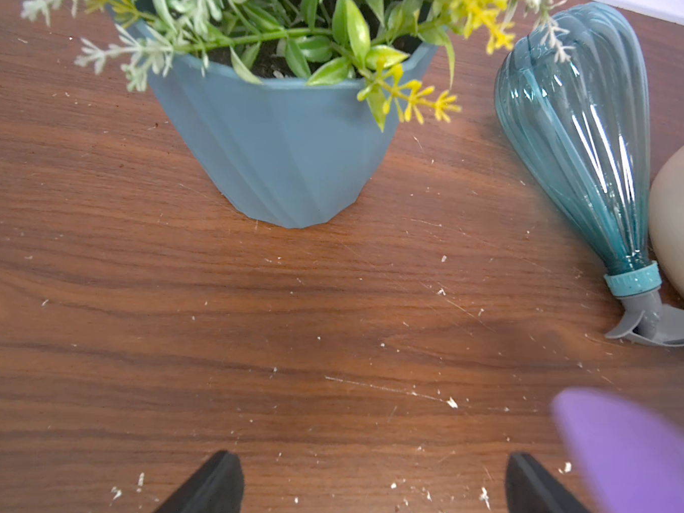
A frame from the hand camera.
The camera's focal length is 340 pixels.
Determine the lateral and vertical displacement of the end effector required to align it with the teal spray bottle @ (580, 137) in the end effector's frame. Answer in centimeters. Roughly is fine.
Right 14 cm, up 6 cm.
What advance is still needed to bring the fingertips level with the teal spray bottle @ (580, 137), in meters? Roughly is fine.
0.18 m.
